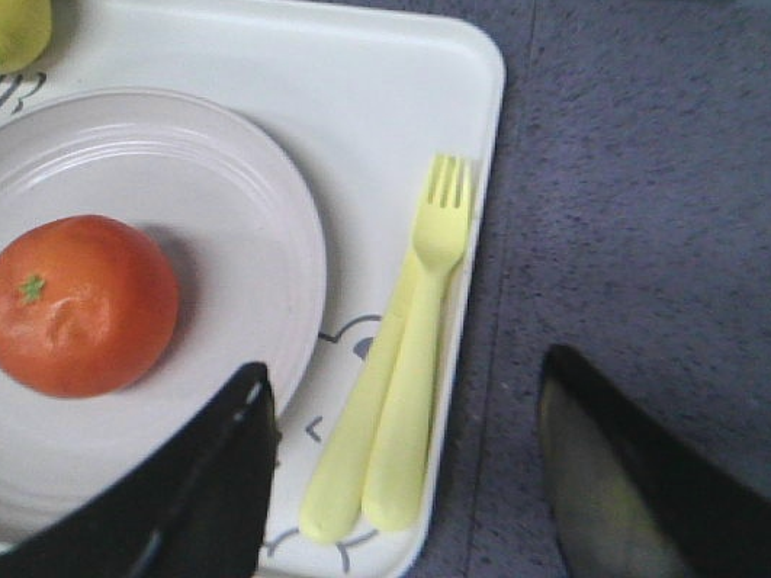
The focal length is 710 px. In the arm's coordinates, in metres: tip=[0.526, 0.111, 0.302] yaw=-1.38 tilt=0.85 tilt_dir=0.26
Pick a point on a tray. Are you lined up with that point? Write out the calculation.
Tray: pixel (365, 92)
Where the gripper would land if it went straight down: (459, 517)
Offset right in the image ≈ -0.037 m
Offset up in the image ≈ 0.195 m
Image right, in the arm's axes = (cos(yaw), sin(yaw)) = (cos(-1.38), sin(-1.38)) = (0.190, -0.982)
Image up, in the arm's axes = (-sin(yaw), cos(yaw)) = (0.982, 0.190)
Move = offset right × image right + offset up × image up = -0.037 × (0.190, -0.982) + 0.195 × (0.982, 0.190) = (0.184, 0.073) m
New position = tip + move = (0.526, 0.111) + (0.184, 0.073) = (0.710, 0.184) m
Length of the move = √(0.184² + 0.073²) = 0.198 m
Lined up (within 0.02 m)? 0.198 ≥ 0.02, so no
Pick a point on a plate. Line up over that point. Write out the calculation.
Plate: pixel (167, 163)
Where the gripper would land if it went straight down: (459, 517)
Offset right in the image ≈ -0.132 m
Offset up in the image ≈ 0.160 m
Image right, in the arm's axes = (cos(yaw), sin(yaw)) = (cos(-1.38), sin(-1.38)) = (0.190, -0.982)
Image up, in the arm's axes = (-sin(yaw), cos(yaw)) = (0.982, 0.190)
Move = offset right × image right + offset up × image up = -0.132 × (0.190, -0.982) + 0.160 × (0.982, 0.190) = (0.132, 0.160) m
New position = tip + move = (0.526, 0.111) + (0.132, 0.160) = (0.658, 0.271) m
Length of the move = √(0.132² + 0.160²) = 0.207 m
Lined up to begin with (within 0.02 m)? 0.207 ≥ 0.02, so no
